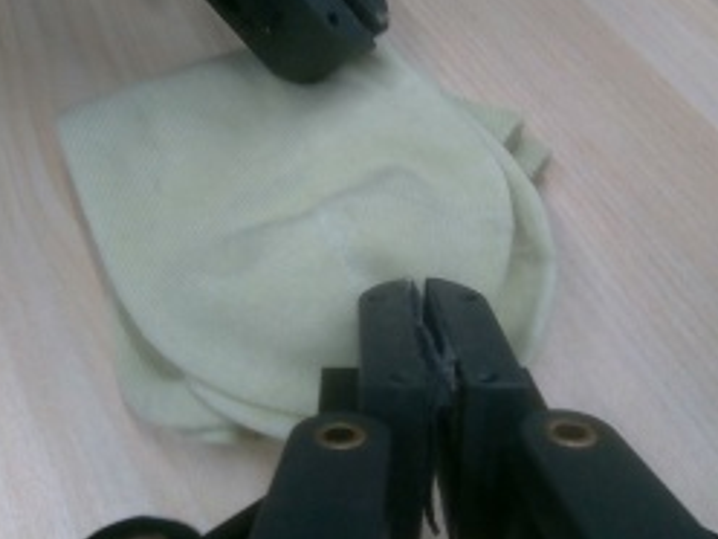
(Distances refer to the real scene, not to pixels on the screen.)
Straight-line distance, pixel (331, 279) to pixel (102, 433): 0.059 m.
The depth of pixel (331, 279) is 0.105 m.
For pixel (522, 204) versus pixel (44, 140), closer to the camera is pixel (522, 204).
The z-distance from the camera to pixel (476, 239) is 0.110 m.
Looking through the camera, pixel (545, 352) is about 0.124 m away.
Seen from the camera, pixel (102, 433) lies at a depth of 0.124 m.
